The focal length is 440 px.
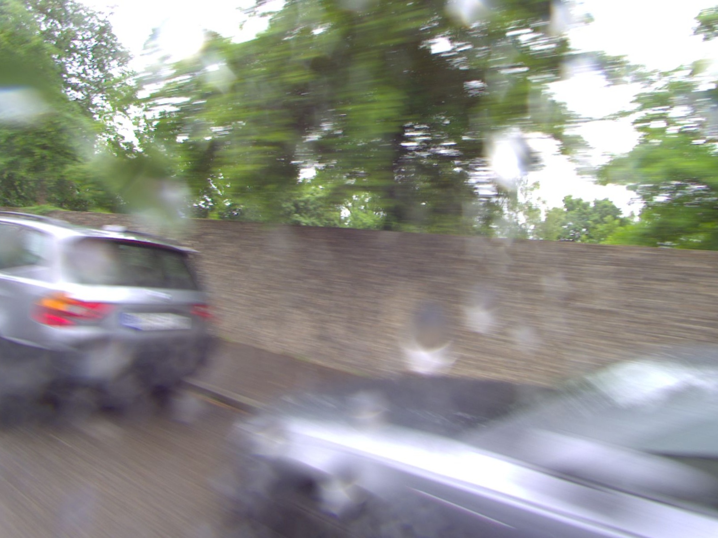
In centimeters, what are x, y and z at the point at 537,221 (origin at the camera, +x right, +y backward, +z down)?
(1824, -4477, -469)

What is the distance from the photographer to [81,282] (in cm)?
347

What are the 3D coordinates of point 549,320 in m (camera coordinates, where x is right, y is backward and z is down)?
(2.33, -5.29, 0.60)

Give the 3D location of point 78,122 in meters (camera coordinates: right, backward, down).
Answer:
(-8.23, -13.43, -4.13)

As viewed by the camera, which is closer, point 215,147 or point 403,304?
point 403,304

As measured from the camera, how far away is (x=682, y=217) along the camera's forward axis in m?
9.49

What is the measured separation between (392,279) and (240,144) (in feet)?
9.06

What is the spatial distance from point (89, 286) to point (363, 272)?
3983 millimetres

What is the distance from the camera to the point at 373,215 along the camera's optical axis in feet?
15.6

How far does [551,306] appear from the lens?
17.4 ft

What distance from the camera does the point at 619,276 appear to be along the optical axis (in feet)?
16.3

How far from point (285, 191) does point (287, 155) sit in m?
0.58

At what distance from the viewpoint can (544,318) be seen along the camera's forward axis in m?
5.34

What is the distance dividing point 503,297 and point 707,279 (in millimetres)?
2131

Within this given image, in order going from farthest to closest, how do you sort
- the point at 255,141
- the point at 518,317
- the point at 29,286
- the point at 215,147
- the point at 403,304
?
the point at 215,147, the point at 403,304, the point at 518,317, the point at 255,141, the point at 29,286

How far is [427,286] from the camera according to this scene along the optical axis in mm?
6199

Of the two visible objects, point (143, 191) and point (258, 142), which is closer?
point (258, 142)

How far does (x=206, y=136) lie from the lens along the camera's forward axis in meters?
4.85

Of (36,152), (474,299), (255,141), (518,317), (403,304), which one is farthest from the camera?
(36,152)

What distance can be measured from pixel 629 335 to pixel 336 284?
13.3 feet

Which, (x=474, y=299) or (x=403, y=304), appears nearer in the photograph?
(x=474, y=299)

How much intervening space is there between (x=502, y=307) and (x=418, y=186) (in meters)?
3.67

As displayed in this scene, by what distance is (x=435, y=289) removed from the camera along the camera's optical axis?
614 cm
